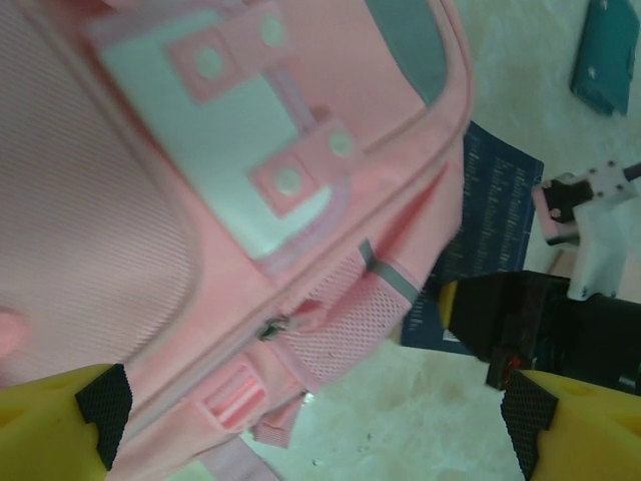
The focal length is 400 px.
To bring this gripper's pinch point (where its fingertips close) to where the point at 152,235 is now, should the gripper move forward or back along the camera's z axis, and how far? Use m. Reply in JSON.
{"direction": "forward", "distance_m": 0.058}

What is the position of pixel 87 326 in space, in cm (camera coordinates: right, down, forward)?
(-8.3, 3.0, 14.4)

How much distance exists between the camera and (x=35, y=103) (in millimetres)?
133

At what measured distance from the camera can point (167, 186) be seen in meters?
0.16

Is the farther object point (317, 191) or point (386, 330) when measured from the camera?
point (386, 330)

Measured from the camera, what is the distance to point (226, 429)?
0.20 metres

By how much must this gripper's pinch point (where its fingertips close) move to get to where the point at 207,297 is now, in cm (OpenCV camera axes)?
(-4.7, -1.1, 7.7)

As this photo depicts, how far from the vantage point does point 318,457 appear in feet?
0.91

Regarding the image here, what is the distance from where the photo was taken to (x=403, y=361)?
0.31 metres

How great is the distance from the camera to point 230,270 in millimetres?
177

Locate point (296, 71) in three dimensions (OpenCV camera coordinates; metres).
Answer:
(-0.008, -0.080, 0.182)

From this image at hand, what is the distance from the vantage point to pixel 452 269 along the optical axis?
1.052 ft

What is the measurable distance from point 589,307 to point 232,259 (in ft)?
0.63

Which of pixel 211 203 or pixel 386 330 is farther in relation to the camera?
pixel 386 330

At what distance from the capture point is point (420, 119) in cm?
21.2

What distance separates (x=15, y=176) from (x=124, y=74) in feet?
0.17

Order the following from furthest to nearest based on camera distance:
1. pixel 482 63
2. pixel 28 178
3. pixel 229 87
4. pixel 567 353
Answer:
1. pixel 482 63
2. pixel 567 353
3. pixel 229 87
4. pixel 28 178

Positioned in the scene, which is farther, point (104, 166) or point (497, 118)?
point (497, 118)

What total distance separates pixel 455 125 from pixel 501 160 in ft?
0.43

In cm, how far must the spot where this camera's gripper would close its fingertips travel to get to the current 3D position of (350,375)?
20.3

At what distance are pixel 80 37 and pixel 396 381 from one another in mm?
286

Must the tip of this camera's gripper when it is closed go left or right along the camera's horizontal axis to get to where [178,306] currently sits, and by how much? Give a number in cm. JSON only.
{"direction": "left", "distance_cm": 5.5}

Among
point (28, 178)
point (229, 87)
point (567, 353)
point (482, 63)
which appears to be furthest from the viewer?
point (482, 63)

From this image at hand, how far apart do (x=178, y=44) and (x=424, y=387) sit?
0.960ft

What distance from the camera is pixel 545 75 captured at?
37.1cm

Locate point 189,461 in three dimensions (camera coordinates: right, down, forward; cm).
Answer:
(-6.5, 11.3, 20.3)

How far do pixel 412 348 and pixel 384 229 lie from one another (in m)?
0.12
